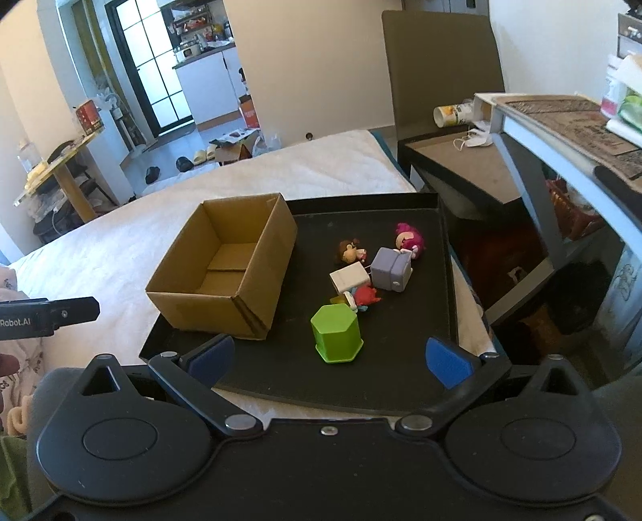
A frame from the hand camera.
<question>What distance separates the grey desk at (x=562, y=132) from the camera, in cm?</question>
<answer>20 centimetres</answer>
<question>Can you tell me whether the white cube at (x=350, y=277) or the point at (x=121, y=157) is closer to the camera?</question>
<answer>the white cube at (x=350, y=277)</answer>
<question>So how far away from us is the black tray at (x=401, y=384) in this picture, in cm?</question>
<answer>31 centimetres</answer>
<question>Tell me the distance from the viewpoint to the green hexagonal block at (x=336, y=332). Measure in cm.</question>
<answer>31 centimetres</answer>
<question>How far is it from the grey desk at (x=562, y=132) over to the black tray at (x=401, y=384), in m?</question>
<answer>0.31 metres</answer>
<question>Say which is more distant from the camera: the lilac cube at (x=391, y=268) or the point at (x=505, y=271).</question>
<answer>the point at (x=505, y=271)</answer>
